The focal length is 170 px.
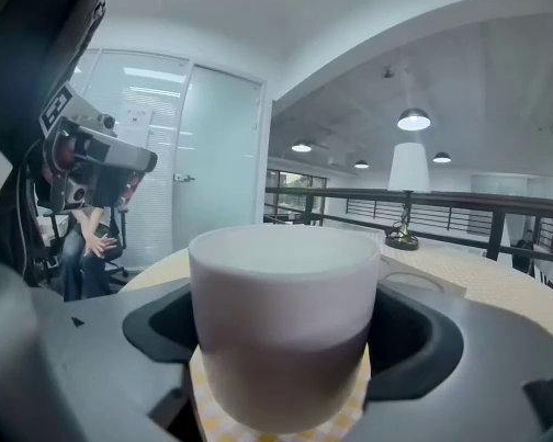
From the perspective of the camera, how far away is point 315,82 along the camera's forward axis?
53.95 inches

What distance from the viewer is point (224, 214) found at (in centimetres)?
186.2

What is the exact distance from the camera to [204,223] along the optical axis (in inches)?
70.22

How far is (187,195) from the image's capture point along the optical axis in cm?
161.2

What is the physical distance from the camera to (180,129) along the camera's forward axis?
1.382 meters

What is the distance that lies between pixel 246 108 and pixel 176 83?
2.640 feet

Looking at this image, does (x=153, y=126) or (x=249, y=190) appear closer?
(x=153, y=126)

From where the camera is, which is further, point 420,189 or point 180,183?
point 180,183

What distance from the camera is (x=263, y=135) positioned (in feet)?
5.827

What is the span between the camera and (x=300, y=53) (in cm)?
143.5

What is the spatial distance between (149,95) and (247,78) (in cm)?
108.1

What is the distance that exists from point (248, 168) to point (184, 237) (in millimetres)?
1056

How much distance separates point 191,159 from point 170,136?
0.311 metres

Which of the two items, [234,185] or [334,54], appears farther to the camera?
[234,185]

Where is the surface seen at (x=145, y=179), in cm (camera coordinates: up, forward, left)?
(37.1, 134.5, 127.7)

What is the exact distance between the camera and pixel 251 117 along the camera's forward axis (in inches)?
66.27

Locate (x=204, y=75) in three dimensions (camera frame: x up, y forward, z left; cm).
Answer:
(152.4, 129.8, 79.5)
